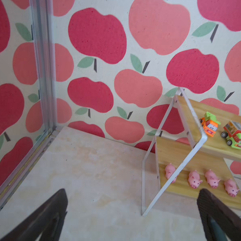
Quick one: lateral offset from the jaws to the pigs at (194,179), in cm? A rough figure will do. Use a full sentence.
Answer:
Taken left-right from the claw, the pigs at (194,179) is located 18cm right.
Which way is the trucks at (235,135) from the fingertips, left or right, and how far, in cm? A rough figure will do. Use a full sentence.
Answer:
The lateral offset of the trucks at (235,135) from the gripper fingertips is 22cm right.
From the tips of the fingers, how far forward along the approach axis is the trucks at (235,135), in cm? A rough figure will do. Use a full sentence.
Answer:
The fingertips would draw even with the trucks at (235,135) after a forward move of 18cm.
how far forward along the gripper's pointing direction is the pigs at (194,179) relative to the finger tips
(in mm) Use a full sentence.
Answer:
In the pointing direction, the distance still to close between the jaws and the pigs at (194,179) is 211mm.
